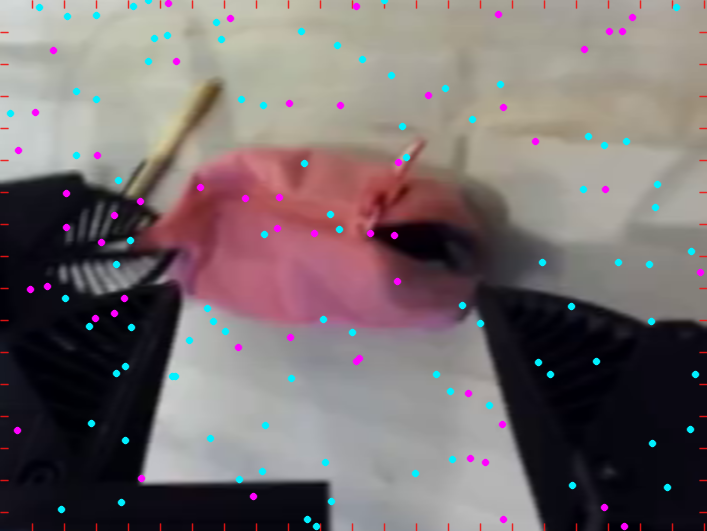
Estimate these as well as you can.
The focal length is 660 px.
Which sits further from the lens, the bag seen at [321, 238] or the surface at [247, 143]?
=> The surface at [247, 143]
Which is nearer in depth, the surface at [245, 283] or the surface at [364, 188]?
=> The surface at [364, 188]
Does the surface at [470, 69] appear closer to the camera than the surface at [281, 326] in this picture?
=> Yes
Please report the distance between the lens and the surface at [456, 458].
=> ~39.6 cm
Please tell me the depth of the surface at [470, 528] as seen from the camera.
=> ~39.7 cm
